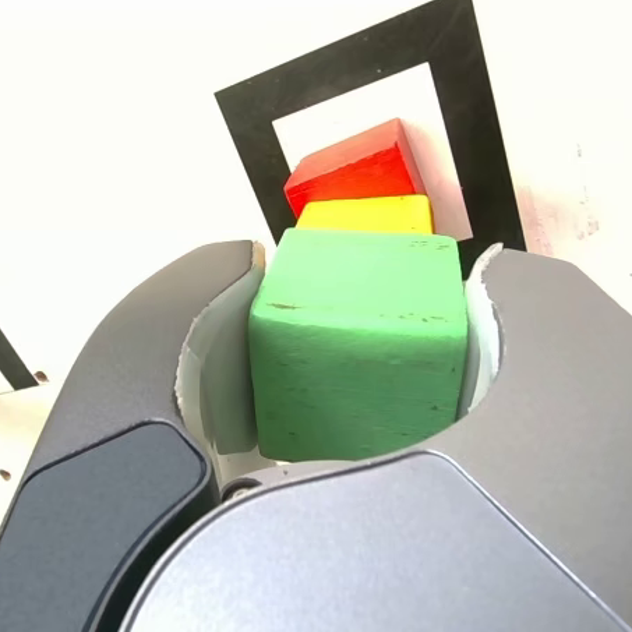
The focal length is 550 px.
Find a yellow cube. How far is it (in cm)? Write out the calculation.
Pixel: (403, 212)
Endpoints: (305, 210), (432, 214)
Size in pixels = √((432 - 305)² + (214 - 210)²) = 127 px
Real size ≈ 4.0 cm
Depth = focal length · real size / size in pixels = 550 · 4.0 / 127 = 17.3 cm
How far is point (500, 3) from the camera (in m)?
0.179
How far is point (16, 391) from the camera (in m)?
0.325
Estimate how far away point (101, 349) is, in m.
0.087
